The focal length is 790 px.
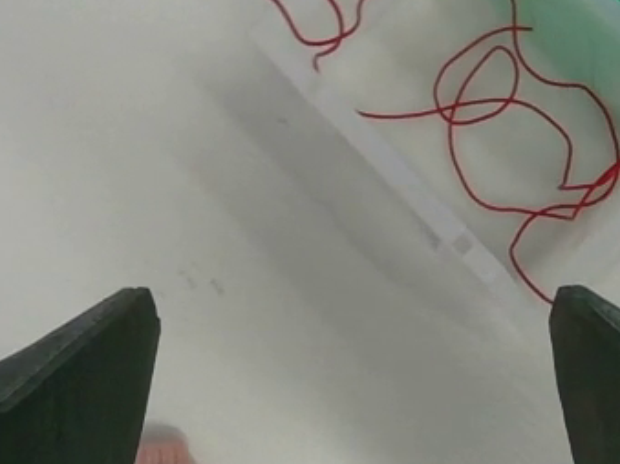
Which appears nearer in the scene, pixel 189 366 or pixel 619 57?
pixel 619 57

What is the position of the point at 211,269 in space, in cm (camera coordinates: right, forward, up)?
(-4.8, 40.0, -1.8)

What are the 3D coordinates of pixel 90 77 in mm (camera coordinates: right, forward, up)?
(-114, 417, 81)

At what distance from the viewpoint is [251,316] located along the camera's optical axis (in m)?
0.395

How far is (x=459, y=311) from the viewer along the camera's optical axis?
1.256 ft

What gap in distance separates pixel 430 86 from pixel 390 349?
0.132 m

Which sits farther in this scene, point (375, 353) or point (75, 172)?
point (75, 172)

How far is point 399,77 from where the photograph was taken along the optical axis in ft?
1.294

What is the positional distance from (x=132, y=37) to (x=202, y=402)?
0.191 m

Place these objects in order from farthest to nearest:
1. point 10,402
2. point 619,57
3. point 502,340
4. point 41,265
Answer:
point 41,265 > point 502,340 > point 619,57 > point 10,402

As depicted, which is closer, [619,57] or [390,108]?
[619,57]

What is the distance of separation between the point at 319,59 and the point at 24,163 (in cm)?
16.2

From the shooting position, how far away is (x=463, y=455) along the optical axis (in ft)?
1.236

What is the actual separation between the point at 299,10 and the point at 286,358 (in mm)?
178

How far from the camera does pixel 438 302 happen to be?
385 millimetres

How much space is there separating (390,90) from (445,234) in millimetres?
110

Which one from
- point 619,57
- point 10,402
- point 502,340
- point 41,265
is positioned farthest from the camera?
point 41,265

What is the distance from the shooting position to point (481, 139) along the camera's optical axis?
15.23 inches

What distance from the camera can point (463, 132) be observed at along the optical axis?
388 millimetres

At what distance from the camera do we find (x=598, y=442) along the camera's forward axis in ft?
0.385

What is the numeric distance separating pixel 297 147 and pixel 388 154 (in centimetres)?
8.7

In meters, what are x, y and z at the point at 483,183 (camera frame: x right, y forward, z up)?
(0.086, 0.385, 0.024)

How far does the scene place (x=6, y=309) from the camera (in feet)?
1.346
